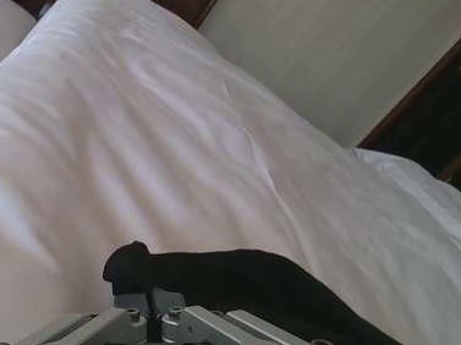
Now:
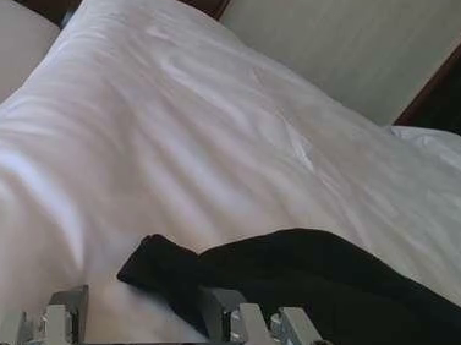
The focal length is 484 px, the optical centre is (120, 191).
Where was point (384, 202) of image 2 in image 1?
[339, 226]
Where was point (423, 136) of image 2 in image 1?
[384, 161]
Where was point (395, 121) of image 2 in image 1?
[359, 144]
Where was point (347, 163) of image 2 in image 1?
[307, 184]
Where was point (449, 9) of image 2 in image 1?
[418, 40]
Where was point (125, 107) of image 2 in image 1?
[85, 110]
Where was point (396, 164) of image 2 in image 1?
[355, 188]
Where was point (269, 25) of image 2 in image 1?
[248, 37]
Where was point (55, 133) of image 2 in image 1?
[4, 133]
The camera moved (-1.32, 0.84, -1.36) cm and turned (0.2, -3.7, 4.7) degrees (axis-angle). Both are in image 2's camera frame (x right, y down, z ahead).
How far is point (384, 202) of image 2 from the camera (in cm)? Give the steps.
Match in image 1: (339, 226)
Lens distortion: small
Corrected for the turn = (339, 226) rotated by (-0.2, 3.7, -4.7) degrees = (380, 209)
Disparity in y = 209 − 202 = 7 px, too small to triangulate
Depth by eye ≈ 58.8 cm
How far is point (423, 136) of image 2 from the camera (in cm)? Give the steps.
Match in image 1: (384, 161)
Lens distortion: small
Corrected for the turn = (384, 161) rotated by (-0.2, 3.7, -4.7) degrees = (423, 138)
Disparity in y = 138 − 136 = 2 px, too small to triangulate
Depth by eye ≈ 157.0 cm
